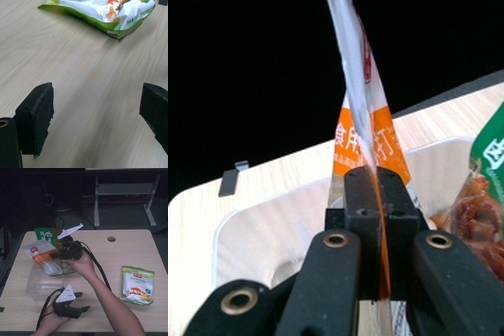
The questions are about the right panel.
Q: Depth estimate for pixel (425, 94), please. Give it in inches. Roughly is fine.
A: around 39in
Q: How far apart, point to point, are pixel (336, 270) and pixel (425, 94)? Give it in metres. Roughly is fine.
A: around 1.01m
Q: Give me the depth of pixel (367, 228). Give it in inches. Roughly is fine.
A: around 3in
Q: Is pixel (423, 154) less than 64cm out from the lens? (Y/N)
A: Y
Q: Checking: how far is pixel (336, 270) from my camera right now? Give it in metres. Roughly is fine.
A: around 0.06m
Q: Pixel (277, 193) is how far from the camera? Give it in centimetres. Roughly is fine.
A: around 26cm
